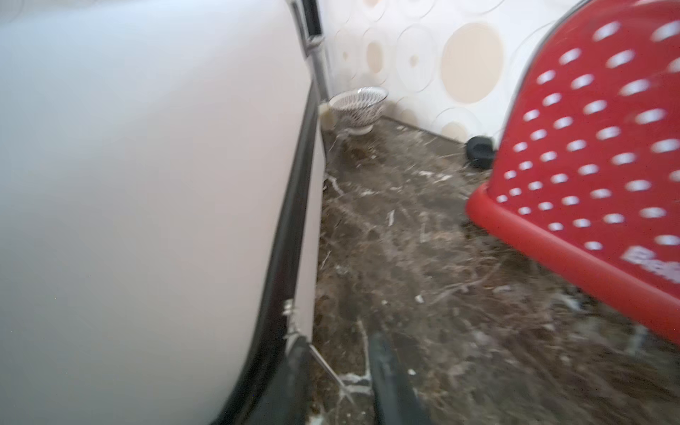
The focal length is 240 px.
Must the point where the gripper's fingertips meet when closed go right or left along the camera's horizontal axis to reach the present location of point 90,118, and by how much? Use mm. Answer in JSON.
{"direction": "left", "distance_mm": 51}

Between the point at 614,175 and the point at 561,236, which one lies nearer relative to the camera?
the point at 614,175

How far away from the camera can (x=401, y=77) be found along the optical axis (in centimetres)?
48.9

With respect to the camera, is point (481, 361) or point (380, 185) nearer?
point (481, 361)

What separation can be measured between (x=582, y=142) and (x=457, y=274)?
0.428 ft

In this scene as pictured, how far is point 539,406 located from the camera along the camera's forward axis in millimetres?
152

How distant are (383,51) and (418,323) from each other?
1.638 ft

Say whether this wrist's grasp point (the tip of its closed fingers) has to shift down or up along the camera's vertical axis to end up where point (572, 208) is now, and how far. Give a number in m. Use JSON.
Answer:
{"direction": "up", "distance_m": 0.052}

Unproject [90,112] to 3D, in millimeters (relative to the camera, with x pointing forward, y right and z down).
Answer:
(48, -50, -18)

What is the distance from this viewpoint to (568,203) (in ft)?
0.581

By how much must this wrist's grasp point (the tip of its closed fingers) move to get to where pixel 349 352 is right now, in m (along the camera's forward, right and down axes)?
(0.098, 0.008, 0.057)

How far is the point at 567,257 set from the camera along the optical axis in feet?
0.609

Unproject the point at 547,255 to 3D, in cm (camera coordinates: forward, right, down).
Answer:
(19.7, 17.2, 3.4)

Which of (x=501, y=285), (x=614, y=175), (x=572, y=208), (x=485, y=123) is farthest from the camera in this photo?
(x=485, y=123)

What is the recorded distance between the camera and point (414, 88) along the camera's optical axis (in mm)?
473

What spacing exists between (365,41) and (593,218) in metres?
0.518

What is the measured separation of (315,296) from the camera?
23.5 centimetres

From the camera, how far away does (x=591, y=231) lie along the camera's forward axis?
0.170 metres

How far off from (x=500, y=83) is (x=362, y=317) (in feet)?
1.195

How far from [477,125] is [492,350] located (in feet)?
1.112

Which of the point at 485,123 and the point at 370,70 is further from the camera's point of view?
the point at 370,70

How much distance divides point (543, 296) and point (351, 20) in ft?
1.937

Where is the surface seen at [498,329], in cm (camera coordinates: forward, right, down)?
(18.8, 12.6, 8.7)

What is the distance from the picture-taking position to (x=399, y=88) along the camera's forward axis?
50.4 centimetres

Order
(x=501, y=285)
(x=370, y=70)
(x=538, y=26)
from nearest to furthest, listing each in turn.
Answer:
(x=501, y=285), (x=538, y=26), (x=370, y=70)

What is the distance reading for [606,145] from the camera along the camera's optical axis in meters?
0.150

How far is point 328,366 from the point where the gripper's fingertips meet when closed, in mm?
114
